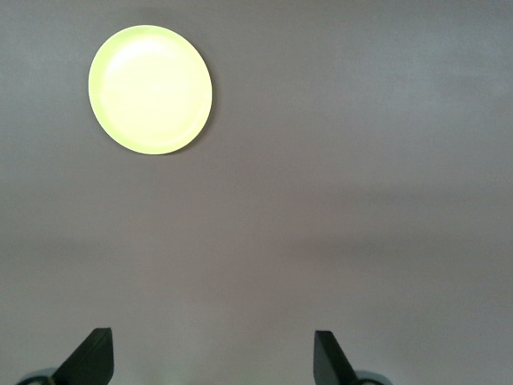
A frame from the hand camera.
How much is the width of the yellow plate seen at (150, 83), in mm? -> approx. 184 mm
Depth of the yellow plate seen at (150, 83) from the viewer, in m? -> approx. 0.522 m
